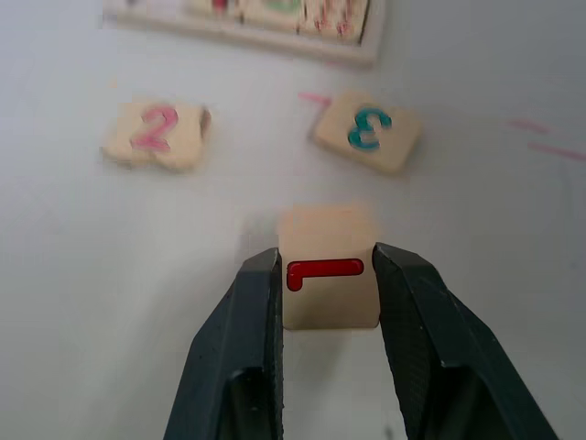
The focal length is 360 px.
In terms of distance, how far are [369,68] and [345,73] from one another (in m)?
0.012

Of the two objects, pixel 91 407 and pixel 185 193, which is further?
pixel 185 193

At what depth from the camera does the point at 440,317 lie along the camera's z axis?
6.6cm

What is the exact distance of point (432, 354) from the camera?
6.1 centimetres

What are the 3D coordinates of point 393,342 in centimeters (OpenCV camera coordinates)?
(2.2, 2.9, 8.2)

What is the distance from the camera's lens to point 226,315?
0.068 m

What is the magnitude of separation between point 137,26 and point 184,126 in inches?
2.90

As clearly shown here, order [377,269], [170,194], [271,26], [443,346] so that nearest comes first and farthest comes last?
[443,346] → [377,269] → [170,194] → [271,26]

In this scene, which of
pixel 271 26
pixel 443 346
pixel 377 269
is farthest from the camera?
pixel 271 26

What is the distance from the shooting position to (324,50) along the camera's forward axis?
167 mm

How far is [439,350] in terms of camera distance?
0.198ft

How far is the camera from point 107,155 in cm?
14.2

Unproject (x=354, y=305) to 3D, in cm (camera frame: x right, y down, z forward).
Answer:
(1.6, 2.4, 9.6)

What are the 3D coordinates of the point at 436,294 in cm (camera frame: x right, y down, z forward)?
(2.8, 1.5, 7.0)

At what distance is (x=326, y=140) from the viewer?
0.468 feet

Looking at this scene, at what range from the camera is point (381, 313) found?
0.305 feet

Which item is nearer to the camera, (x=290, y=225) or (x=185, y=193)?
(x=290, y=225)

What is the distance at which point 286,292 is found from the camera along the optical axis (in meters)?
0.096

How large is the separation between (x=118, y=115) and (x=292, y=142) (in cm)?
7.5

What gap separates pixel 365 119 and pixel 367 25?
0.060m

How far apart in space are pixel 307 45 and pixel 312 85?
0.072ft

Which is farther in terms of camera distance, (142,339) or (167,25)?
(167,25)
